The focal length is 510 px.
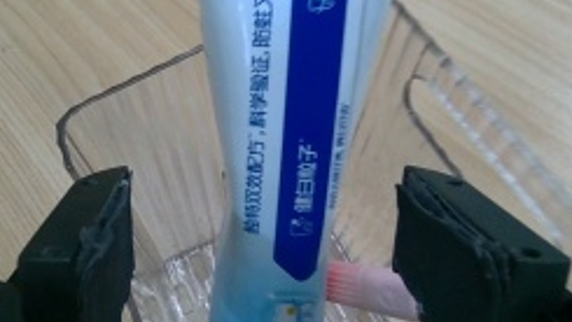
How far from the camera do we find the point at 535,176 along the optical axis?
0.364 feet

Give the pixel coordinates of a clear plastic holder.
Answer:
(113, 99)

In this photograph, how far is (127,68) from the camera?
26.4 centimetres

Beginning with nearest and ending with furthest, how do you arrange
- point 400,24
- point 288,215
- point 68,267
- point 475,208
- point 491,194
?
point 68,267
point 475,208
point 288,215
point 400,24
point 491,194

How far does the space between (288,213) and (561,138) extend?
0.629 feet

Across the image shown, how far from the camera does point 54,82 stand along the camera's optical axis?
257mm

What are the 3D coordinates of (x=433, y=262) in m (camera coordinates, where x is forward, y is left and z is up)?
(0.089, -0.024, -0.017)

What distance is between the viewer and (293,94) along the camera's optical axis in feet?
0.34

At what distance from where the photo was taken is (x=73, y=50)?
10.63 inches

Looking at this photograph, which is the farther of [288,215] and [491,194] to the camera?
[491,194]

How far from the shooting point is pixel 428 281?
0.09 metres

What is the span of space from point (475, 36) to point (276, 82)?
0.21m

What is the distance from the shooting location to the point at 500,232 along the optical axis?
0.264 feet

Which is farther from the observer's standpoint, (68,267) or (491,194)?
(491,194)

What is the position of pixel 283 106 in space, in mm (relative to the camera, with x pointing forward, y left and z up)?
(105, 1, 11)

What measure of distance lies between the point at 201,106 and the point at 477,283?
9.1 centimetres

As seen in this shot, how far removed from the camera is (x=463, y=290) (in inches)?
3.18
